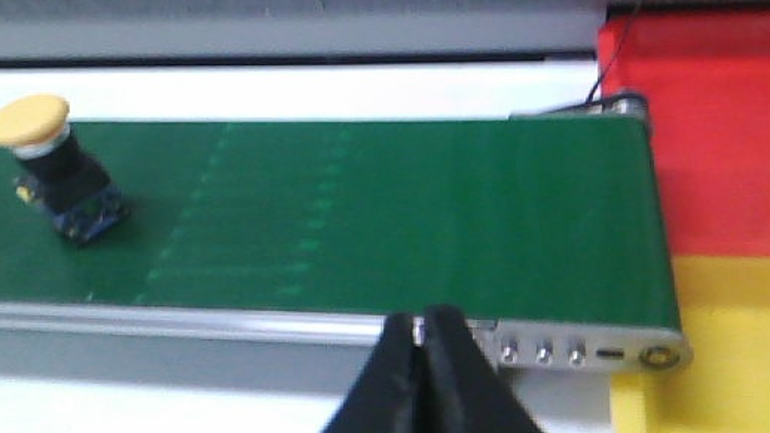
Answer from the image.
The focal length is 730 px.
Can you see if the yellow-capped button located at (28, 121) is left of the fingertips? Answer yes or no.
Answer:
yes
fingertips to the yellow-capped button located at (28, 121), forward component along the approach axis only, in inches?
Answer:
Something like 9.7 inches.
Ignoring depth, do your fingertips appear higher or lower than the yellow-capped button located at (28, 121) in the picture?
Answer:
The fingertips are lower in the picture.
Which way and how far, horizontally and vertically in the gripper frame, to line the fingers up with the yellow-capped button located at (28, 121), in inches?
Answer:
It's 7.6 inches to the left and 1.4 inches down in the gripper's frame.
